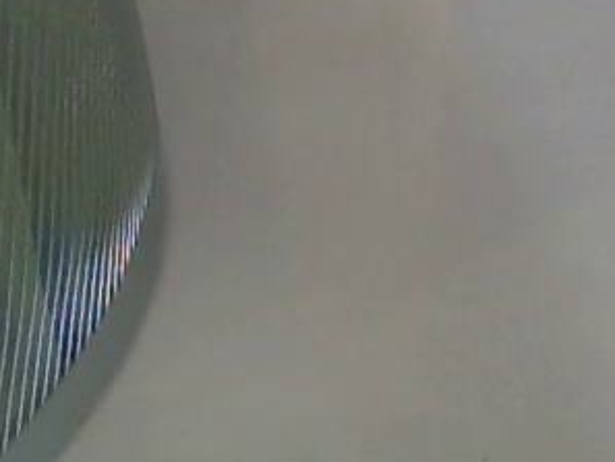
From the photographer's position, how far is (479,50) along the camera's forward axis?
233mm

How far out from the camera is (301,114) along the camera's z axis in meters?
0.221

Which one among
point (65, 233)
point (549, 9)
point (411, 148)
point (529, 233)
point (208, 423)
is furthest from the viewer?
point (549, 9)

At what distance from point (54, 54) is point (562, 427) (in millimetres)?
115

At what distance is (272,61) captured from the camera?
237 millimetres

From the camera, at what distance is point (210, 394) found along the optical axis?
168 millimetres

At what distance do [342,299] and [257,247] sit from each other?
0.025 metres

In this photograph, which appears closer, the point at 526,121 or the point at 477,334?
the point at 477,334

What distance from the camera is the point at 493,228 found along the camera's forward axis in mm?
192

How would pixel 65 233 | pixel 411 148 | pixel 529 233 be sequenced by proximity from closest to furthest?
pixel 65 233 → pixel 529 233 → pixel 411 148

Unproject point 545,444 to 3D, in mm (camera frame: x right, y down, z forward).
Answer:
(45, 41, 157)

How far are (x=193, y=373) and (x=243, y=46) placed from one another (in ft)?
0.362

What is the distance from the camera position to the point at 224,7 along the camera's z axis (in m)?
0.256

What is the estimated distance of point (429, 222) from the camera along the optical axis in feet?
0.638

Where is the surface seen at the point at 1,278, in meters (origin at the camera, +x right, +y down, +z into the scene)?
(-0.049, 0.008, 0.125)

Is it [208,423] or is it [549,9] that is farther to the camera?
[549,9]

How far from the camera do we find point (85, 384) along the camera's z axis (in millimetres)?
160

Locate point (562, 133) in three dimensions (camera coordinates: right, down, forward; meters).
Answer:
(0.063, -0.024, 0.210)

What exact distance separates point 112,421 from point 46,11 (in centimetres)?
8.5

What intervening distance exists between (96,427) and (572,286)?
10.6 cm

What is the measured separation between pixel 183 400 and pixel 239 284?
0.103 feet

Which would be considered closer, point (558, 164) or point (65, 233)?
point (65, 233)

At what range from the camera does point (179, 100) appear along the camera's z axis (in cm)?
22.9
